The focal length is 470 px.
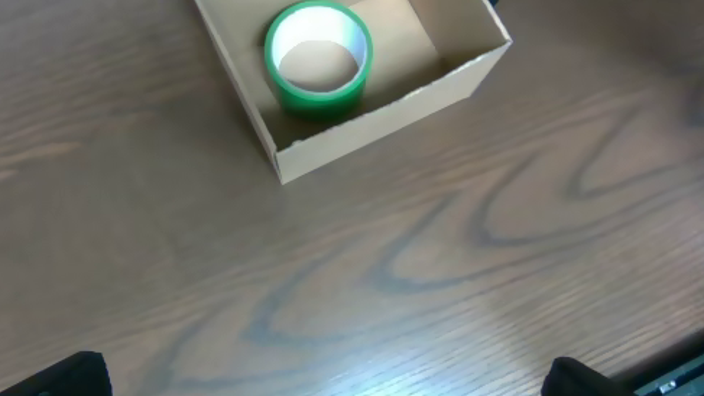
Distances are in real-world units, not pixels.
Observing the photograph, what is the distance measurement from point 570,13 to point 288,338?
40.4 cm

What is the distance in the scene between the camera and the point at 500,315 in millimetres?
406

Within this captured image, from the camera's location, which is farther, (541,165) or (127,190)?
(541,165)

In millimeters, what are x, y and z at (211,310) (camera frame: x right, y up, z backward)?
(-119, -95, -387)

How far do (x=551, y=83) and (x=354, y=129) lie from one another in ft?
0.717

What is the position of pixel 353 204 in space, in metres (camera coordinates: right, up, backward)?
(0.001, -0.006, -0.415)

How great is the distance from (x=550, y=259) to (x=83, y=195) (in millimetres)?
414

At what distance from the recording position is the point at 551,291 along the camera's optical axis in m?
0.414

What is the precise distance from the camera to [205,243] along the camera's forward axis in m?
0.398

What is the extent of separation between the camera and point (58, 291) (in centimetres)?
38.0

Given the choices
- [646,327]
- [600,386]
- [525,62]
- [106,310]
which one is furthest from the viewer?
[525,62]

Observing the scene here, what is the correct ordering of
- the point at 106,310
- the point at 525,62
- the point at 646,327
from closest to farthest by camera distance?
the point at 106,310, the point at 646,327, the point at 525,62

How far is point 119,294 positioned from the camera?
384mm

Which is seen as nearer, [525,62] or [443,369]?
[443,369]

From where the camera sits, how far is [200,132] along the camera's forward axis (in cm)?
41.7

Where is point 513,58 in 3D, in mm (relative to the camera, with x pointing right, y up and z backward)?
(151, 131, -455)

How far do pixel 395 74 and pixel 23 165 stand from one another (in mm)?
345

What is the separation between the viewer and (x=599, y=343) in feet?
1.339

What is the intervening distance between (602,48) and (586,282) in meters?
0.224

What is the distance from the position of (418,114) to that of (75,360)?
0.359 m

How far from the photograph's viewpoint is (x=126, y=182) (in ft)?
1.321

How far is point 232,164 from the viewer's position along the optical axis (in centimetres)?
41.3
